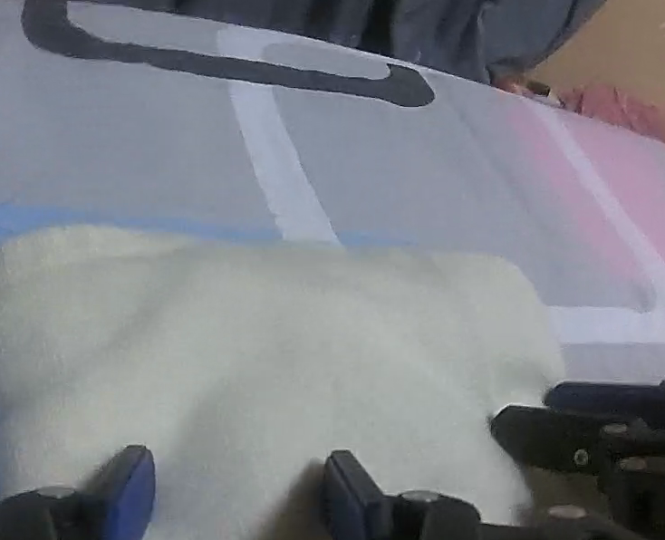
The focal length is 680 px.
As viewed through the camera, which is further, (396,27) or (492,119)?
(396,27)

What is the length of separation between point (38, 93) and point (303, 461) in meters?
0.219

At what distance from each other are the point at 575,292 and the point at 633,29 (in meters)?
1.421

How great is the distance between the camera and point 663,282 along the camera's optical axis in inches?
13.80

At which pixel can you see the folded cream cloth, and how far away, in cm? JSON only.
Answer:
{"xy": [251, 349], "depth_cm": 16.8}

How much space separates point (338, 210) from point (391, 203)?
0.103ft

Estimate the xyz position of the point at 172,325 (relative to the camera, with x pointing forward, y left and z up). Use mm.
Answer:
(165, 40, -14)

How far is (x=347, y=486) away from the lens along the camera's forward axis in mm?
124

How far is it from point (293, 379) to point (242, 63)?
0.799 ft

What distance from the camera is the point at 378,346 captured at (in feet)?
0.605

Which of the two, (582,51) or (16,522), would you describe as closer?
(16,522)

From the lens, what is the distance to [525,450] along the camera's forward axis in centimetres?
18.4

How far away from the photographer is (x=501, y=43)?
4.196 feet

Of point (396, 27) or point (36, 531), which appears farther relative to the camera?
point (396, 27)

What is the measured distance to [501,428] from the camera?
0.188 metres

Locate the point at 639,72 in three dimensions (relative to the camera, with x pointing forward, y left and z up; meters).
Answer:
(1.536, -0.786, 0.501)

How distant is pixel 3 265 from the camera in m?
0.169

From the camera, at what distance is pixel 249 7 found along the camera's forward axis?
1.214 meters
